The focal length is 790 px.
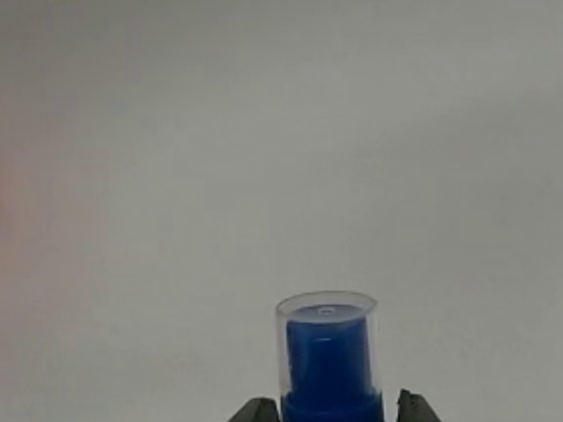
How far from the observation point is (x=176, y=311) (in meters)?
0.440

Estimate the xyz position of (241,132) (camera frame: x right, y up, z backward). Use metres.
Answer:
(-0.022, 0.043, -0.461)

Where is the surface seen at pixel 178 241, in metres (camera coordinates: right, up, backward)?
(-0.058, -0.018, -0.458)

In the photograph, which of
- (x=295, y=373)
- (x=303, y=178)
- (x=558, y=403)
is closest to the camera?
(x=295, y=373)

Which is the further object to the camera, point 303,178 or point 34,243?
point 34,243

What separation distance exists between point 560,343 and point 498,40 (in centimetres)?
15.6

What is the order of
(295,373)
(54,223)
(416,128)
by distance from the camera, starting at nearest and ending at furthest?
(295,373) < (416,128) < (54,223)

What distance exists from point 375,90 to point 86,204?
20.0cm

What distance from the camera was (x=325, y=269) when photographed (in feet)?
1.307

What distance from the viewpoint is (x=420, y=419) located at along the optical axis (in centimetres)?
12.1

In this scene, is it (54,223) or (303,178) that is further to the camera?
(54,223)

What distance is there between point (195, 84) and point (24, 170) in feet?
0.467

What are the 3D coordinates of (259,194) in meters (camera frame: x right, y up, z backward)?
(-0.011, 0.008, -0.438)

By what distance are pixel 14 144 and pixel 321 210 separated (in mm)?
258

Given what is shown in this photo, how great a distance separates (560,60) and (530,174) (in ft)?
0.190

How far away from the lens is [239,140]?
46.0cm

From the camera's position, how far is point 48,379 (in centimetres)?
47.5

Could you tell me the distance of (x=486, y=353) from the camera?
33.7 centimetres

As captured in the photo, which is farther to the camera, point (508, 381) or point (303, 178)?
point (303, 178)

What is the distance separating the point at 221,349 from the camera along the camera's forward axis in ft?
1.362

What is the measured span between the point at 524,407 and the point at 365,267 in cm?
10.6

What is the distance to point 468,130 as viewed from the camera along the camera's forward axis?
383mm

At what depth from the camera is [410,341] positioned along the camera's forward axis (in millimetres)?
359
